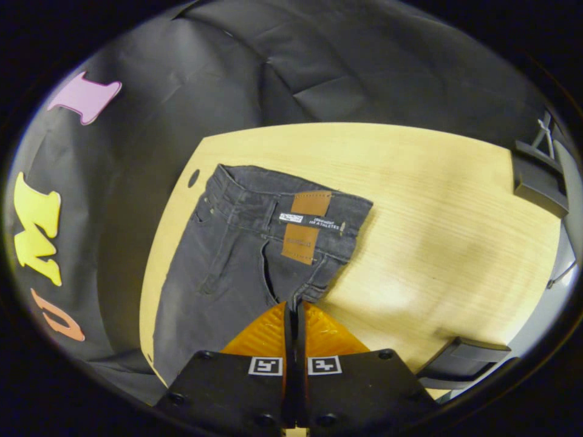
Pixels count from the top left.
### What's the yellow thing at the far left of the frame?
A letter cutout, W or M

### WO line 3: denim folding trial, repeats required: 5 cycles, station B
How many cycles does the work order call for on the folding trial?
The work order calls for 5 cycles.

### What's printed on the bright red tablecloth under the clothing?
There's no red tablecloth; the clothing is lying on a bare, light wood-look tabletop.

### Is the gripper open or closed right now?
Closed

### How big is the depth gap between the surface at [179, 178] and the surface at [435, 161], in cm?
38.6 centimetres.

